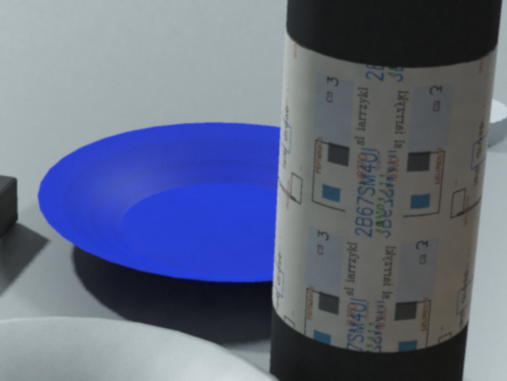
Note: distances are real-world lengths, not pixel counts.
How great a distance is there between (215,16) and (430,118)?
51.9 cm

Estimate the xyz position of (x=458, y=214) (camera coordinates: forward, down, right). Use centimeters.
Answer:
(58.8, 0.9, 7.3)

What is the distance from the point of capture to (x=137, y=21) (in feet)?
3.45

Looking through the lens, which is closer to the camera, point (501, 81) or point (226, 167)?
point (226, 167)

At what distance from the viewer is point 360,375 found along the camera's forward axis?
60.4cm

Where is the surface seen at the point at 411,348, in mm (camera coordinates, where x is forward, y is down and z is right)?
(601, 58, 58)

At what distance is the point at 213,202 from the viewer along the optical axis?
0.80 m

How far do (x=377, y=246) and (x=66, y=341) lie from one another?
13.5cm

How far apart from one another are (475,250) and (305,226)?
2.67 inches

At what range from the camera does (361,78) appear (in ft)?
1.83

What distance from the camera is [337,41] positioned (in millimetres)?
557

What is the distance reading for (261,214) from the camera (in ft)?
2.58

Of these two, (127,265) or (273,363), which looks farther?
(127,265)

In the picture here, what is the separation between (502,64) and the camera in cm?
100.4

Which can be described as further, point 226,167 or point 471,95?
point 226,167

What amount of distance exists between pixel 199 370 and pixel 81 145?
26.7 centimetres

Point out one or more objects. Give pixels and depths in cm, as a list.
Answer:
- plate (173, 201): 79.7 cm

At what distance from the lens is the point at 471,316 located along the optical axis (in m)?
0.71
